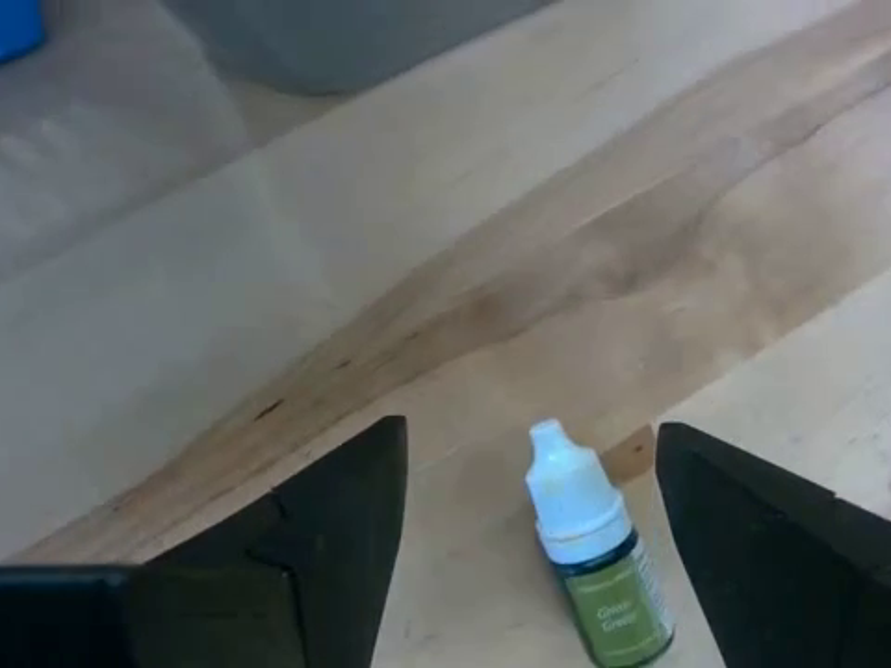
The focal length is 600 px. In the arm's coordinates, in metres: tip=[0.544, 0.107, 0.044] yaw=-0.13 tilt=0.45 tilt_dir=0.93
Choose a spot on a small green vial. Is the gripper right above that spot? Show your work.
Small green vial: pixel (596, 555)
Spot straight below the gripper: (513, 434)
Offset right in the image: about 0.011 m
Offset up in the image: about -0.021 m
Image right, in the arm's axes = (cos(yaw), sin(yaw)) = (cos(-0.13), sin(-0.13)) = (0.992, -0.130)
Image up, in the arm's axes = (-sin(yaw), cos(yaw)) = (0.130, 0.992)
Move = offset right * image right + offset up * image up = 0.011 * (0.992, -0.130) + (-0.021) * (0.130, 0.992) = (0.008, -0.022) m
Target = tip + move = (0.544, 0.107) + (0.008, -0.022) = (0.552, 0.085) m
Distance to move = sqrt(0.008^2 + (-0.022)^2) = 0.023 m
Lined up (within 0.02 m)? 0.023 >= 0.02, so no
